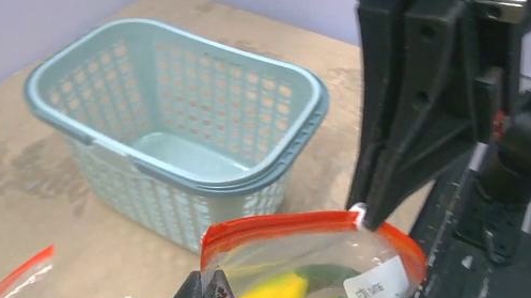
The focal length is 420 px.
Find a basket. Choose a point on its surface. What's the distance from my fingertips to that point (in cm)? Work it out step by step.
Where the fingertips would meet: at (206, 278), depth ≈ 14.8 cm
Basket: at (187, 127), depth ≈ 59.3 cm
Ahead = object depth − fingertip depth = 59.3 − 14.8 = 44.5 cm
Right of the fingertips ≈ -5.2 cm
Down from the fingertips ≈ -14.0 cm
Straight-line distance = √(ahead² + right² + down²) = √(44.5² + (-5.2)² + (-14.0)²) = 46.9 cm
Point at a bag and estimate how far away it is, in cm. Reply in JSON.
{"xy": [323, 284], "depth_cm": 22.3}
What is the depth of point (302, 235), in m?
0.215
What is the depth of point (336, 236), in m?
0.230
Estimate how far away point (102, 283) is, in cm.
47.6
